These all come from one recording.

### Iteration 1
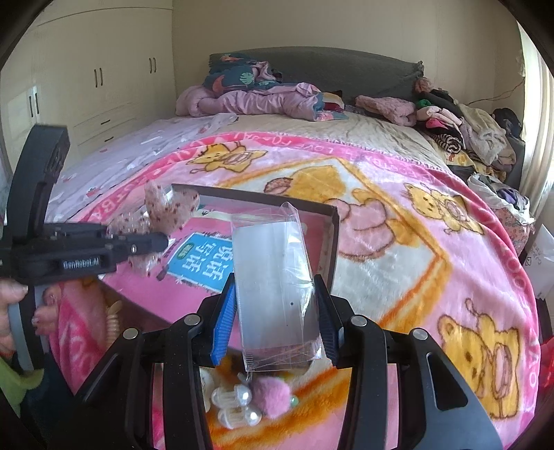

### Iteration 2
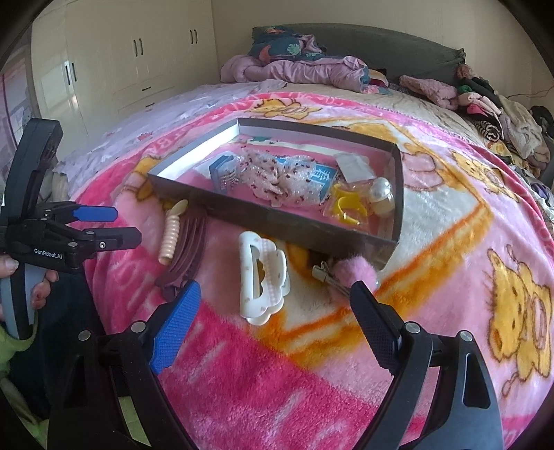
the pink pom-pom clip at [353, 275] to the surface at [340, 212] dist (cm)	7
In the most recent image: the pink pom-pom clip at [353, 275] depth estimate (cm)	14
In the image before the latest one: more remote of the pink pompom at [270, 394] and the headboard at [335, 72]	headboard
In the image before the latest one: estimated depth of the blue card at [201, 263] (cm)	26
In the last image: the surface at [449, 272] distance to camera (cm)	15
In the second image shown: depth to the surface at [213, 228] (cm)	22
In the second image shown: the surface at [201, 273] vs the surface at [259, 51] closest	surface at [201, 273]
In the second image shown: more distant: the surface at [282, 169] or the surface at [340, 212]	surface at [282, 169]
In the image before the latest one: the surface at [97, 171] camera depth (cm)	59
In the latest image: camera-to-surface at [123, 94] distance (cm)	141
